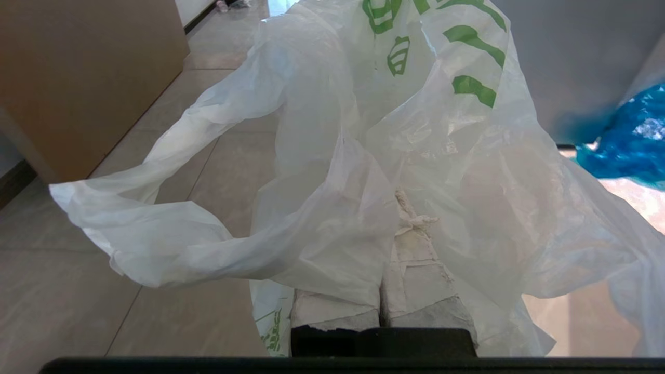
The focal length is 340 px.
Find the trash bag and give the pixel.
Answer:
(415,156)

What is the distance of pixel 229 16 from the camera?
2.533 metres

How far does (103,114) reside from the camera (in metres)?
1.247

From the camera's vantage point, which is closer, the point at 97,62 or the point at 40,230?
the point at 40,230

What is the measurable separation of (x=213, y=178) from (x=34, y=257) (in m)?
0.531

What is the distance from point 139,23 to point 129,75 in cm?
26.4

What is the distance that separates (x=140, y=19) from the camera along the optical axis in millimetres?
1467

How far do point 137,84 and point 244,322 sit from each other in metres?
1.186

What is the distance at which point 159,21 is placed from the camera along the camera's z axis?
5.304 feet

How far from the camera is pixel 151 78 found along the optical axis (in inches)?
61.15

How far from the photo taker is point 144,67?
149.9cm

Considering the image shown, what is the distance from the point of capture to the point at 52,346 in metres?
0.756

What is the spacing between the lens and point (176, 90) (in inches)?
65.81

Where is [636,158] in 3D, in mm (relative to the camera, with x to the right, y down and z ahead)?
(1014, -99, 1117)

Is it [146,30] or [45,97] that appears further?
[146,30]

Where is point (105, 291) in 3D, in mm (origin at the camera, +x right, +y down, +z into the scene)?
(-586, 264, 856)

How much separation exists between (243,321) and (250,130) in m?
0.816

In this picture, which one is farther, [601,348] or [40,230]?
[40,230]
